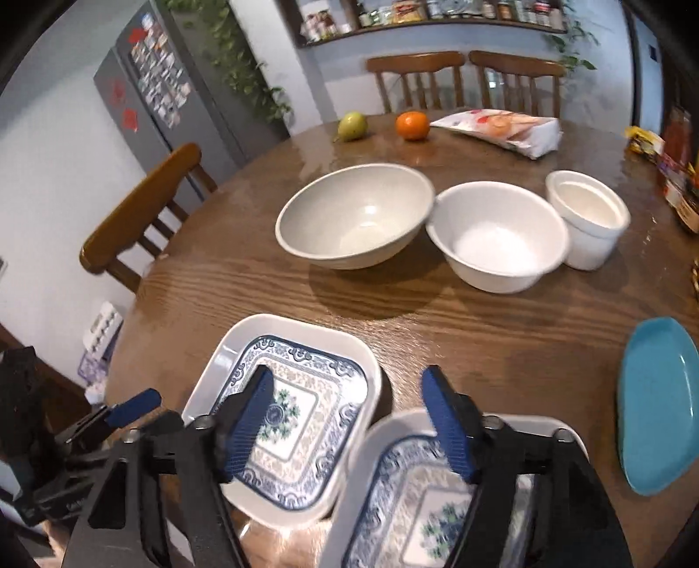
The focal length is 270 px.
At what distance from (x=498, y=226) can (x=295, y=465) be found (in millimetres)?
263

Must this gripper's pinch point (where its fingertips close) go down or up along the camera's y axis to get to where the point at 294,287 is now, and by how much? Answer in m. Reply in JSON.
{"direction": "up", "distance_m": 0.048}

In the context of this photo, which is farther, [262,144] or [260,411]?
[262,144]

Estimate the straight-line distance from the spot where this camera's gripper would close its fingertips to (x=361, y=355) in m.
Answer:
0.057

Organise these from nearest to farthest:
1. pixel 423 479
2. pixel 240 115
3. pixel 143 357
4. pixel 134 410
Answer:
pixel 423 479, pixel 134 410, pixel 143 357, pixel 240 115

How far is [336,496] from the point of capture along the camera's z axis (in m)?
0.136

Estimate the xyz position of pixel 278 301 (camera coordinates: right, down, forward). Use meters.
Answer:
(-0.068, 0.003, 0.259)

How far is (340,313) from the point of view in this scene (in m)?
0.228

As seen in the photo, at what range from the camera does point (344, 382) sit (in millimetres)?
187

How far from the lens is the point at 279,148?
1.952 feet

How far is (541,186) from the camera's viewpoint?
25.7cm

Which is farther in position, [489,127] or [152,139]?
[152,139]

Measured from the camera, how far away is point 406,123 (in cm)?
37.8

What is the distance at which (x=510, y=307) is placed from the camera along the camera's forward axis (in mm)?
184

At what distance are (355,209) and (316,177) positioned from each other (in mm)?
177

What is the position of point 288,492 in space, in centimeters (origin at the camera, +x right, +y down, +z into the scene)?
(-4.0, 13.1, 14.6)

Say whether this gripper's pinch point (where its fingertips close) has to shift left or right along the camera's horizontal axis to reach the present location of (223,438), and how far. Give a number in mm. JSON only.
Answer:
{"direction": "left", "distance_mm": 39}

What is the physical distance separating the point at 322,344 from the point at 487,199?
19.5 centimetres

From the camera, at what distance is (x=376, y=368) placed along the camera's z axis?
0.171 meters

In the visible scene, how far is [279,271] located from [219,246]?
151 millimetres

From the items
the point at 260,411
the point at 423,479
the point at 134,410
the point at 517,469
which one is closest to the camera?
the point at 517,469

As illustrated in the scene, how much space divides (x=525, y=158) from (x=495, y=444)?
16.35 inches

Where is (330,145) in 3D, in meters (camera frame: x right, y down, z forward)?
(-0.036, -0.320, 0.497)

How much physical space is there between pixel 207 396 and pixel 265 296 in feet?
0.389

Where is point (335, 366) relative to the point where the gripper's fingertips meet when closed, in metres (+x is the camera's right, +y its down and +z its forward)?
(-0.010, 0.014, 0.067)

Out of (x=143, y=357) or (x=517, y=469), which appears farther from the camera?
(x=143, y=357)

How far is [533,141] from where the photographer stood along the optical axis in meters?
0.265
